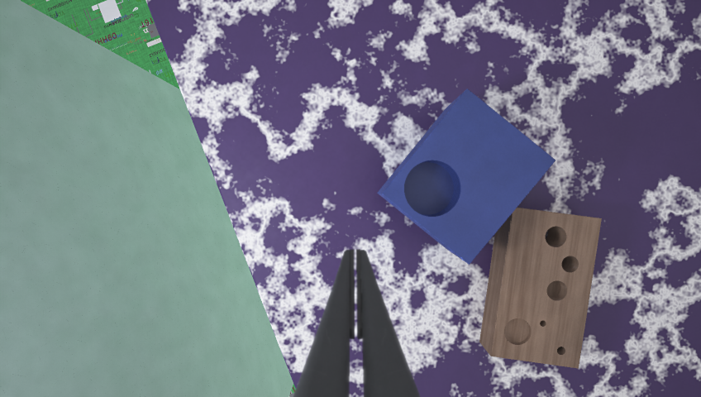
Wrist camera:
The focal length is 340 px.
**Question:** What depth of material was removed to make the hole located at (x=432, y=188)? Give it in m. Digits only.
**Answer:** 0.02

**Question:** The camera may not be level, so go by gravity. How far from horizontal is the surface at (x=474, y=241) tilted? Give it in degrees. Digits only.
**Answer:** 0

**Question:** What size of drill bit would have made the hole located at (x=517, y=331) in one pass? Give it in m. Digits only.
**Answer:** 0.02

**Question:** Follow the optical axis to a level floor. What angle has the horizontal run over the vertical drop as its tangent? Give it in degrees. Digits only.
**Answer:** 2

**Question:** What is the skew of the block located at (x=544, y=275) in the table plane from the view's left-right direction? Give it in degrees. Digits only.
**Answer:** 83

